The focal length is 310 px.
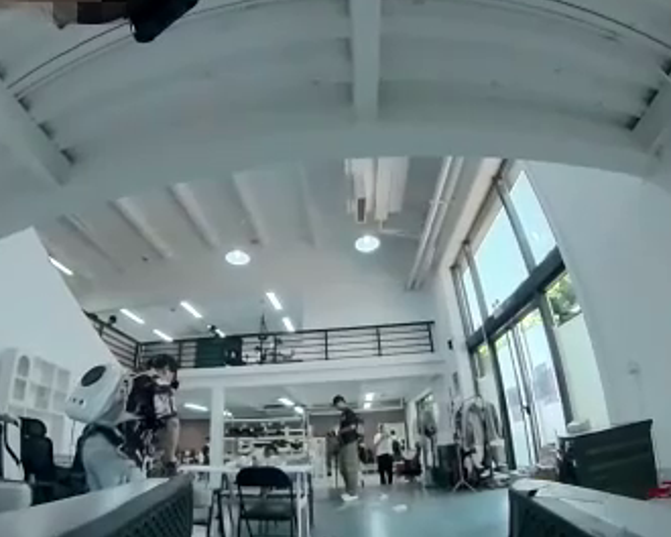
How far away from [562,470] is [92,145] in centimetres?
352.6

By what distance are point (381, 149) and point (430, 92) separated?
0.439m

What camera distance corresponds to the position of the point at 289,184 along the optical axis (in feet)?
19.691

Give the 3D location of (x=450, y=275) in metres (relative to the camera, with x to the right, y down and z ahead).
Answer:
(2.523, 0.106, 6.544)

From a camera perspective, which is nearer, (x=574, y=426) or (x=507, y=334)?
(x=574, y=426)

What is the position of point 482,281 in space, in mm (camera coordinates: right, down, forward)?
(2651, 172, 5229)

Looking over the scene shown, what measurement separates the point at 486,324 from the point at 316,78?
4.619 meters

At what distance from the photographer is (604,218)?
2044 millimetres

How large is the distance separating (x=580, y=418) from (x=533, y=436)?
92.7 cm

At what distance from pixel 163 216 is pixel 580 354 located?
7.678m

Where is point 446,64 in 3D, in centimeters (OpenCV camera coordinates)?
(55.5, -107.8, 145.7)

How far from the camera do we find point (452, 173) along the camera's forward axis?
4794mm

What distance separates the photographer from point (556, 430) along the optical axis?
9.245 ft

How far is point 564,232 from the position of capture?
2.593 meters

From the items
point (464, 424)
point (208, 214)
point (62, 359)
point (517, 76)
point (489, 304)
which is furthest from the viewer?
point (208, 214)

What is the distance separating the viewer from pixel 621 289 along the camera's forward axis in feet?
6.117

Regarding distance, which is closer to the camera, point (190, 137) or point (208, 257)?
point (190, 137)

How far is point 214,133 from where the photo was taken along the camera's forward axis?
156.5 cm

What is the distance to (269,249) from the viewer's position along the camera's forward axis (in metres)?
7.615

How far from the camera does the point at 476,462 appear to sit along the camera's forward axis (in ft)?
12.757

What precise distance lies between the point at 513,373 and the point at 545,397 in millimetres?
819

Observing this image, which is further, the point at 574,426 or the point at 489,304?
the point at 489,304

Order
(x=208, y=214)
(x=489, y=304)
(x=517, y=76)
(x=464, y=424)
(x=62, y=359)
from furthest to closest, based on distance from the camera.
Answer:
(x=208, y=214), (x=489, y=304), (x=464, y=424), (x=62, y=359), (x=517, y=76)
